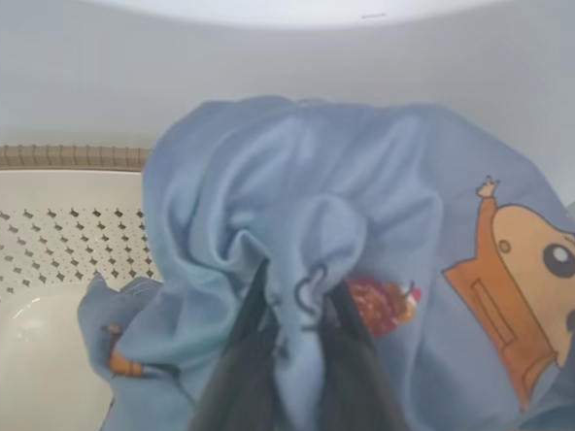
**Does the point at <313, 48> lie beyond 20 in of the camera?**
No

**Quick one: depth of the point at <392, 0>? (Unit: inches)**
7.6 in

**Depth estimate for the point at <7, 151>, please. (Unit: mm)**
242 mm

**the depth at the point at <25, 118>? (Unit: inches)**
10.0 in

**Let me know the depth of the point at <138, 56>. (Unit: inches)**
8.4 in

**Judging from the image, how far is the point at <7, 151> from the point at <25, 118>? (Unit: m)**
0.022 m

